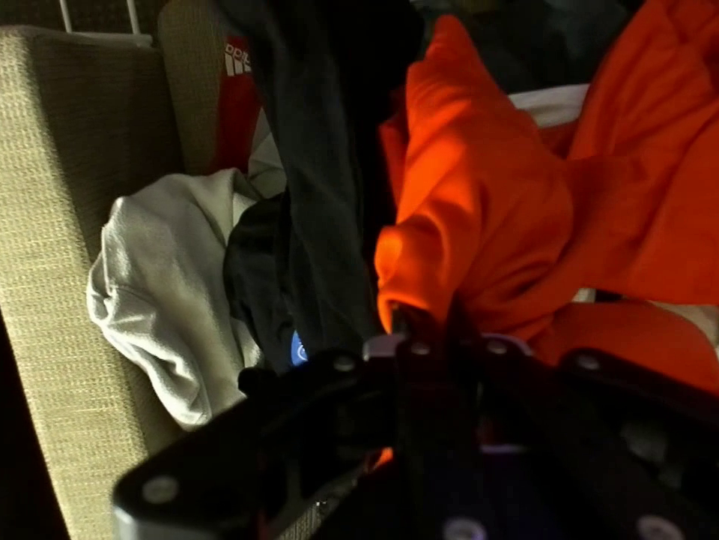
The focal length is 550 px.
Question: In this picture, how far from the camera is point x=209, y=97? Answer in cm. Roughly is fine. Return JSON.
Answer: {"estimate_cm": 65}

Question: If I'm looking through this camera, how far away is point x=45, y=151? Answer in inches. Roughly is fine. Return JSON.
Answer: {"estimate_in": 18}

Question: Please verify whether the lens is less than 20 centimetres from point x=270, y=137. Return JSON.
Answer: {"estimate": false}

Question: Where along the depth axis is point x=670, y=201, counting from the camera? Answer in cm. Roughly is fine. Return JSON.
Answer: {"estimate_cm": 39}

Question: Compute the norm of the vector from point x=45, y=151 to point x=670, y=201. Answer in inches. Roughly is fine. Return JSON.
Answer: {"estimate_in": 19}

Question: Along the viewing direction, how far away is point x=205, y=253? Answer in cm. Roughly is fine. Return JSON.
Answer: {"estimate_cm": 52}

